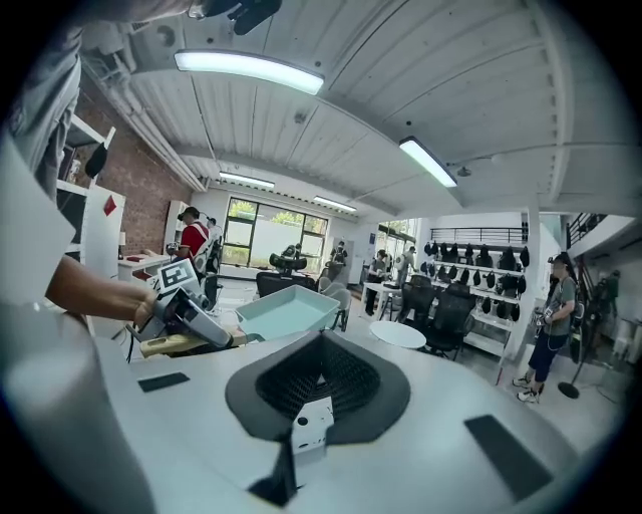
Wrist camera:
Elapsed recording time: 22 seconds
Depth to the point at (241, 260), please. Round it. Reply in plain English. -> 474cm or so.
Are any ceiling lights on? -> Yes, they are on.
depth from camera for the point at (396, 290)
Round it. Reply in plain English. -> 276cm.
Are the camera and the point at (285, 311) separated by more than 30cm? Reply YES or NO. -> YES
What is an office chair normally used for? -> It is normally used for sitting at a desk or table.
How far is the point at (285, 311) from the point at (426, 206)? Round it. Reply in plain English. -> Just about 433cm.
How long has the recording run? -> The recording has run for 22 seconds.
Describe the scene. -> A fisheye view shows a bright, open workspace with a white ceiling, a brick wall and large windows. A hand at the left holds a gripper-like device near a pale teal tray on a white surface. Several people stand around the room, with office chairs and shelves of dark items in the background.
